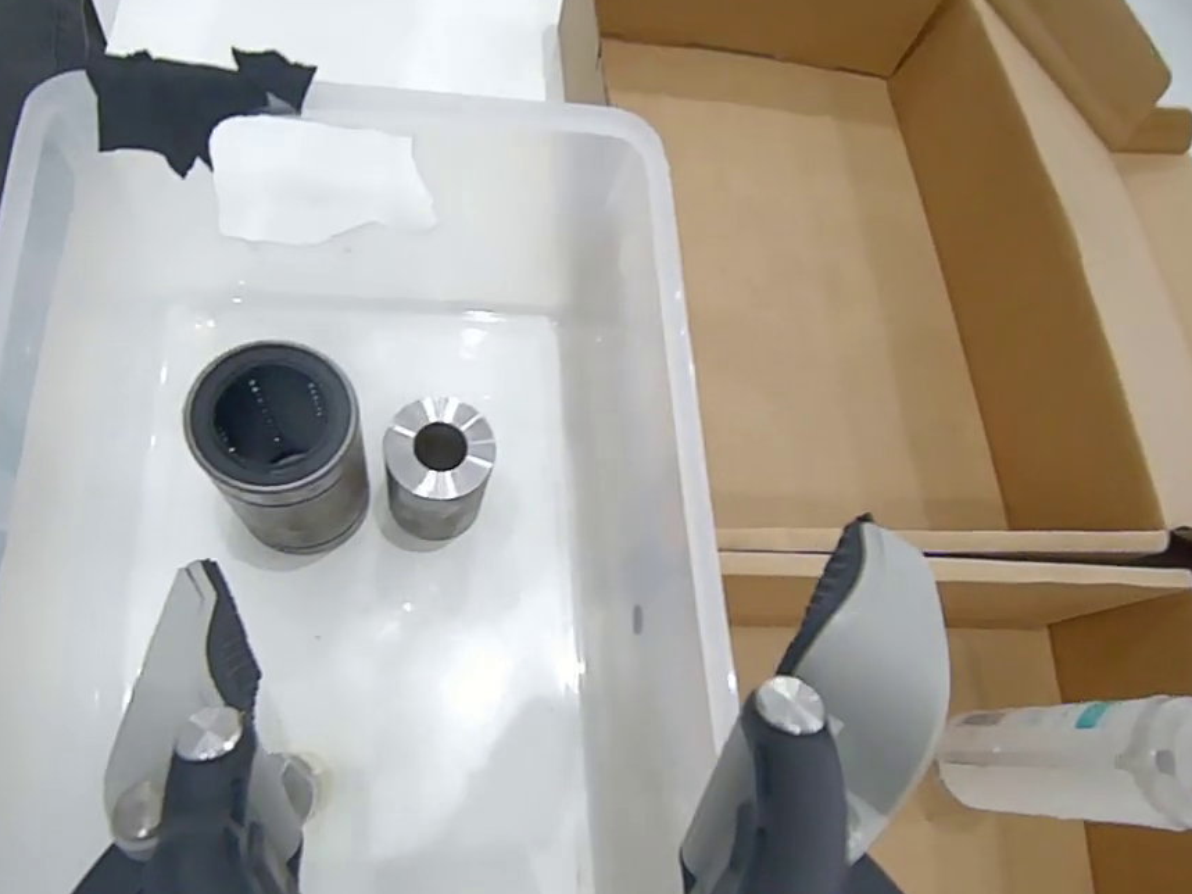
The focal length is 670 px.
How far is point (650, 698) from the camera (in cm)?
21.0
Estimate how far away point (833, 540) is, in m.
0.223
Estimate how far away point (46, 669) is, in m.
0.226
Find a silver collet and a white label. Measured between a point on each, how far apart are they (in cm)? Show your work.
Silver collet: at (437, 469), depth ≈ 24.4 cm
White label: at (315, 183), depth ≈ 23.2 cm
Gap in the image plane ≈ 10.9 cm
Depth gap = 24.4 - 23.2 = 1.2 cm
Distance = √(gap in the image plane² + depth gap²) = √(10.9² + 1.2²) = 11.0 cm
